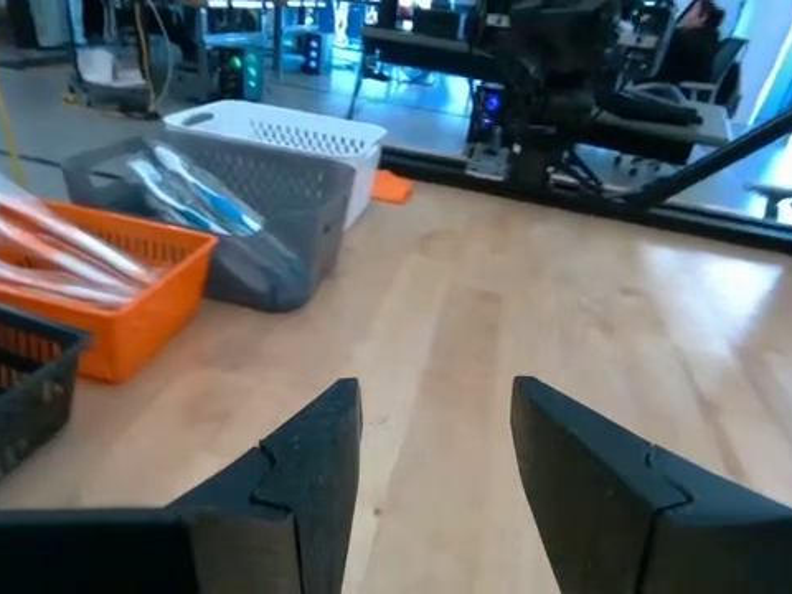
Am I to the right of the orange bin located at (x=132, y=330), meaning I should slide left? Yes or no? Yes.
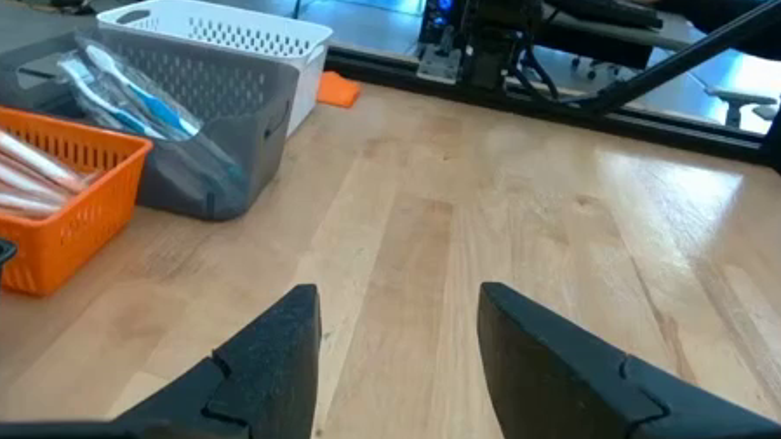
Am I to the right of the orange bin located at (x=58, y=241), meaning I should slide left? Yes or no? Yes.
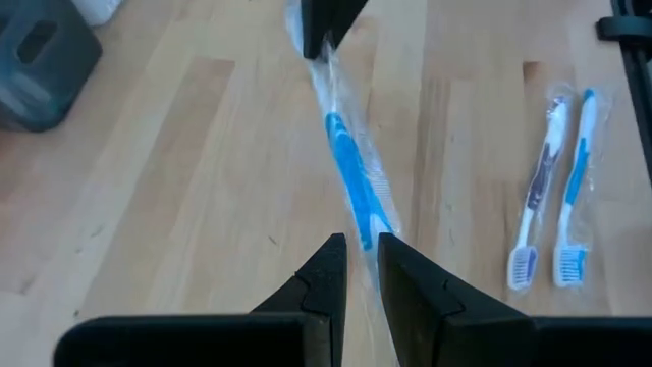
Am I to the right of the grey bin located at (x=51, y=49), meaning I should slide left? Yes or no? Yes.
